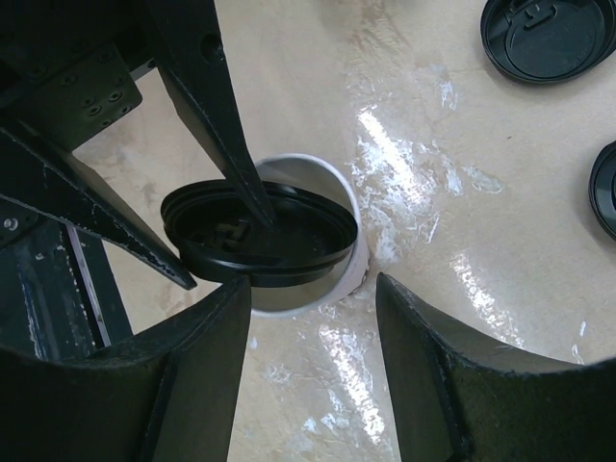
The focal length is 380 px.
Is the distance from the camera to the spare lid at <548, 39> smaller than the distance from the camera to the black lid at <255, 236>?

no

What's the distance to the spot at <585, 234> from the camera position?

25.2 cm

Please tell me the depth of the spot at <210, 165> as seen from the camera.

35.5 cm

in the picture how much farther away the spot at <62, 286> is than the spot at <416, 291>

10.3 cm

